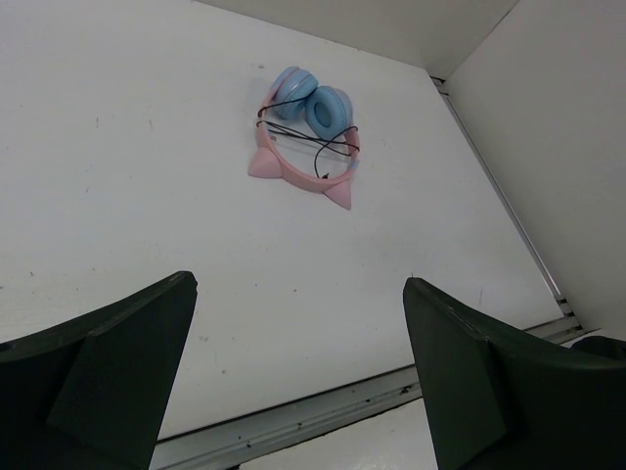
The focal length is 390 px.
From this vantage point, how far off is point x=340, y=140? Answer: 680 millimeters
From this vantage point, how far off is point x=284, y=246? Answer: 514 millimeters
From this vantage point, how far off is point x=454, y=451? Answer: 97 millimeters
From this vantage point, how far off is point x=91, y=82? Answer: 495 millimeters
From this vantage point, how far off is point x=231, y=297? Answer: 443 millimeters
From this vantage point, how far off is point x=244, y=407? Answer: 390 millimeters
